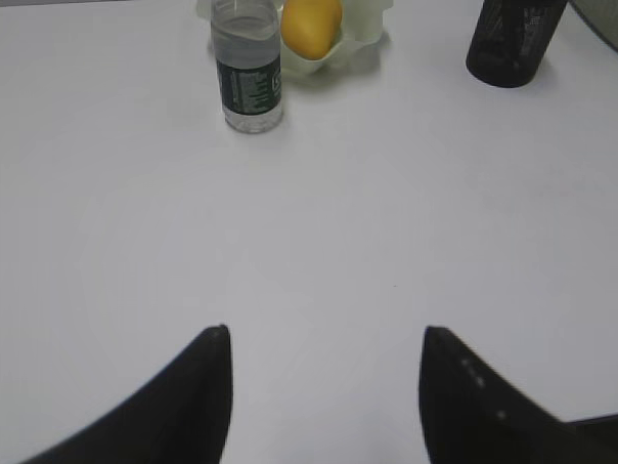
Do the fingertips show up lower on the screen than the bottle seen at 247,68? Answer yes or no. yes
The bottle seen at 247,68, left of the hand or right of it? left
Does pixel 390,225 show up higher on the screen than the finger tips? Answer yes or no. yes
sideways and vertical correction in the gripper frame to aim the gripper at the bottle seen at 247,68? 0.063 meters left and 0.045 meters up
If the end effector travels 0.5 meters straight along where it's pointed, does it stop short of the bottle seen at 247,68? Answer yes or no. no
